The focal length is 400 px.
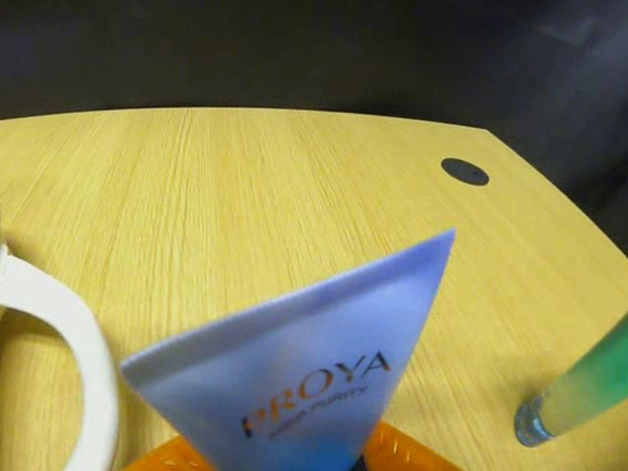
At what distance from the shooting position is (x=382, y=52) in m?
0.411

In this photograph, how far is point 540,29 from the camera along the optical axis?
1.341 ft

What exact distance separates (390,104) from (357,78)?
0.201 feet

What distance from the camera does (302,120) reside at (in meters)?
0.421

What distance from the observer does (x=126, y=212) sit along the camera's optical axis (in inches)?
10.19

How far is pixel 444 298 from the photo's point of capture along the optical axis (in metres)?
0.240

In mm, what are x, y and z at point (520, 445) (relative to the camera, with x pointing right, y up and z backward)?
(111, -123, -161)

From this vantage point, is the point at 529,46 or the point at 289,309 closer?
the point at 289,309

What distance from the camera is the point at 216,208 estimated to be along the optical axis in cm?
27.7

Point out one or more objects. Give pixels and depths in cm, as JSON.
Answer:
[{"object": "tube", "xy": [299, 382], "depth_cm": 7.3}, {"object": "worktop", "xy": [249, 196], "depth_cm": 29.4}]

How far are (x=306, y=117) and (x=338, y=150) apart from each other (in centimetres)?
8.6

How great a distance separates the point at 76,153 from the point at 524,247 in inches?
16.08

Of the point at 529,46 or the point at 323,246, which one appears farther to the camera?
the point at 529,46

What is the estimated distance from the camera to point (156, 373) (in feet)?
0.199

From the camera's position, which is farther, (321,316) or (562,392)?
(562,392)

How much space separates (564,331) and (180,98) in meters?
0.444

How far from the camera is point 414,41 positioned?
40.6 centimetres

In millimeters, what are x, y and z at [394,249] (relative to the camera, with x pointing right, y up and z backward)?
(56, -11, -271)
